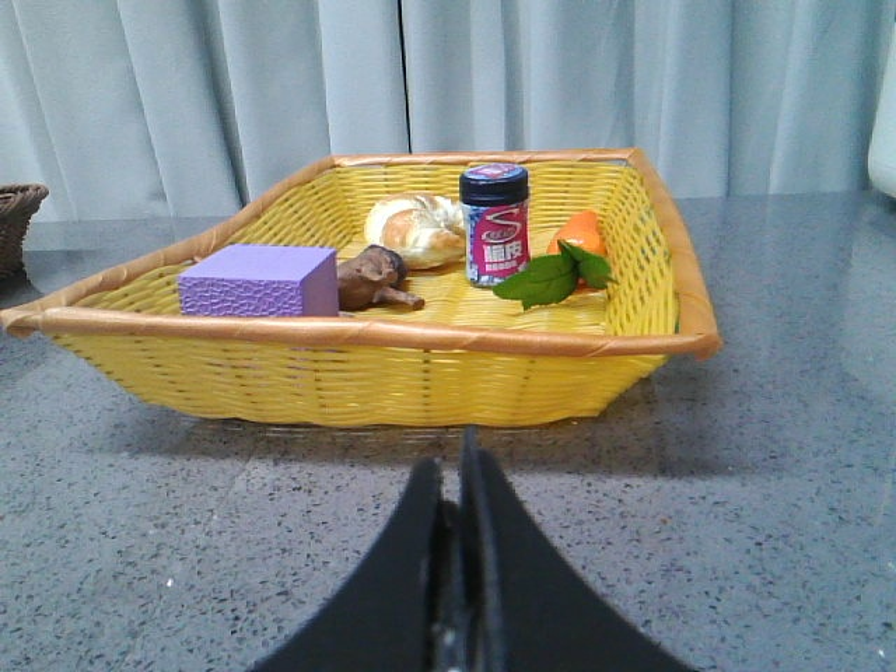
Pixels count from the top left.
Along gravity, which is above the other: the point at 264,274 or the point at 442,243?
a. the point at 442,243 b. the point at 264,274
b
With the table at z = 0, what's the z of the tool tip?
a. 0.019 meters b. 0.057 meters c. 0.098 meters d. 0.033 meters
c
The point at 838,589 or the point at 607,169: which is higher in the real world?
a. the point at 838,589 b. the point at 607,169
b
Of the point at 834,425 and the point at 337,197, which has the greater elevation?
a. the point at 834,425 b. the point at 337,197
b
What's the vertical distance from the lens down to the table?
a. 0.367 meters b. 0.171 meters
b
